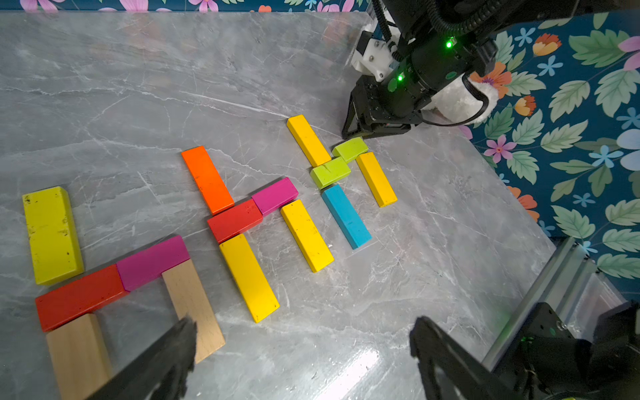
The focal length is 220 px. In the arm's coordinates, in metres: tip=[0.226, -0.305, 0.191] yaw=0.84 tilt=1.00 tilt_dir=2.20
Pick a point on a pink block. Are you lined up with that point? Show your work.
Pink block: pixel (143, 267)
Spot straight below the gripper: (260, 331)
Error right in the image ≈ -0.123 m
Error up in the image ≈ 0.053 m
Image right, in the arm's axes = (cos(yaw), sin(yaw)) = (cos(0.84), sin(0.84)) = (0.667, 0.745)
Image up, in the arm's axes = (-sin(yaw), cos(yaw)) = (-0.745, 0.667)
Move = error right × image right + error up × image up = -0.123 × (0.667, 0.745) + 0.053 × (-0.745, 0.667) = (-0.122, -0.056) m
Target = tip + move = (0.226, -0.305) + (-0.122, -0.056) = (0.104, -0.361) m
Distance to move = √((-0.122)² + (-0.056)²) = 0.134 m
Lined up (within 0.02 m)? 0.134 ≥ 0.02, so no
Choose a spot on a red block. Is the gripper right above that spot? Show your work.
Red block: pixel (83, 296)
Spot straight below the gripper: (260, 331)
Error right in the image ≈ -0.164 m
Error up in the image ≈ 0.027 m
Image right, in the arm's axes = (cos(yaw), sin(yaw)) = (cos(0.84), sin(0.84)) = (0.667, 0.745)
Image up, in the arm's axes = (-sin(yaw), cos(yaw)) = (-0.745, 0.667)
Move = error right × image right + error up × image up = -0.164 × (0.667, 0.745) + 0.027 × (-0.745, 0.667) = (-0.130, -0.104) m
Target = tip + move = (0.226, -0.305) + (-0.130, -0.104) = (0.096, -0.409) m
Distance to move = √((-0.130)² + (-0.104)²) = 0.166 m
Lined up (within 0.02 m)? 0.166 ≥ 0.02, so no
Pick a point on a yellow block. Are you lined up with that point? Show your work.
Yellow block: pixel (310, 240)
Spot straight below the gripper: (260, 331)
Error right in the image ≈ 0.053 m
Error up in the image ≈ 0.097 m
Image right, in the arm's axes = (cos(yaw), sin(yaw)) = (cos(0.84), sin(0.84)) = (0.667, 0.745)
Image up, in the arm's axes = (-sin(yaw), cos(yaw)) = (-0.745, 0.667)
Move = error right × image right + error up × image up = 0.053 × (0.667, 0.745) + 0.097 × (-0.745, 0.667) = (-0.037, 0.104) m
Target = tip + move = (0.226, -0.305) + (-0.037, 0.104) = (0.189, -0.201) m
Distance to move = √((-0.037)² + 0.104²) = 0.110 m
Lined up (within 0.02 m)? 0.110 ≥ 0.02, so no
